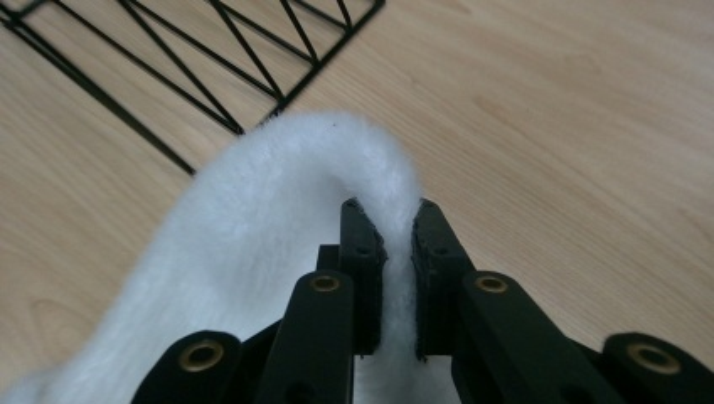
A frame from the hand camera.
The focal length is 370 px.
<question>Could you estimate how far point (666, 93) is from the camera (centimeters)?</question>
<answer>20.2 cm</answer>
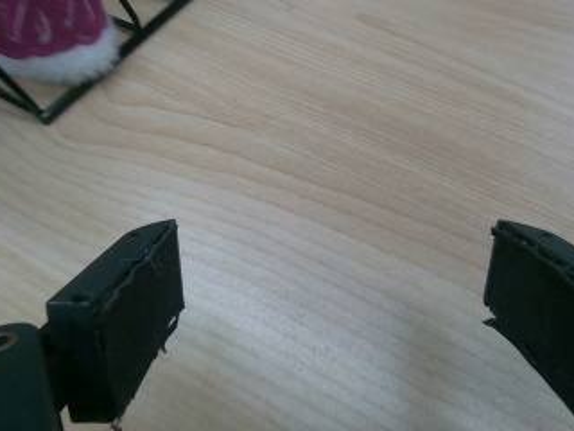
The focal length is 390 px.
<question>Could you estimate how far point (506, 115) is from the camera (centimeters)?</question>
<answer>16.5 cm</answer>
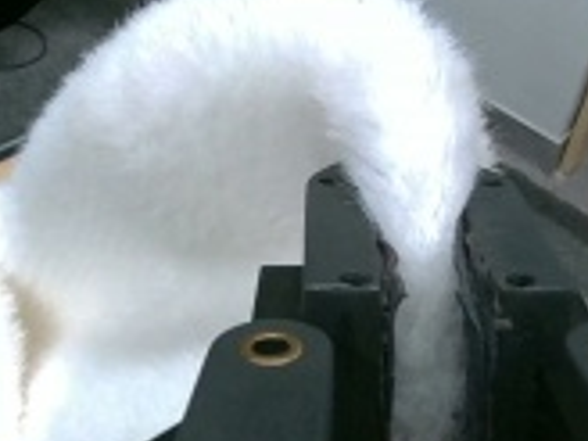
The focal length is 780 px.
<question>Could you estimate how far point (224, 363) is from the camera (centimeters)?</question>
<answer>6.9 cm</answer>
